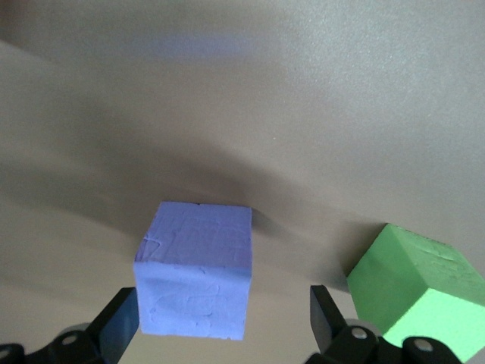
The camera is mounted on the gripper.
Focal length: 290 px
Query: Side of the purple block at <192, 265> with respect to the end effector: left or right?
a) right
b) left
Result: b
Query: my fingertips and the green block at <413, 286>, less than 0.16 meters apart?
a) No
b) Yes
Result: b
